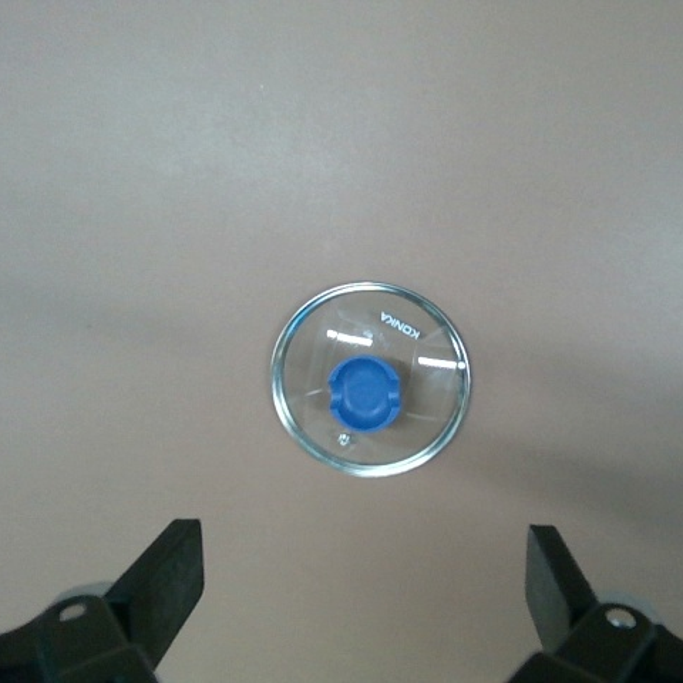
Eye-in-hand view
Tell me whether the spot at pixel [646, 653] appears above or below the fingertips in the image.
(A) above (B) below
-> B
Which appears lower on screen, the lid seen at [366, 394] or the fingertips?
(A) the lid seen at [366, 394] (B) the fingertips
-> B
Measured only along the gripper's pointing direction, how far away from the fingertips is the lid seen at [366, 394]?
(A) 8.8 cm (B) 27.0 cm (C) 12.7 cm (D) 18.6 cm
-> B
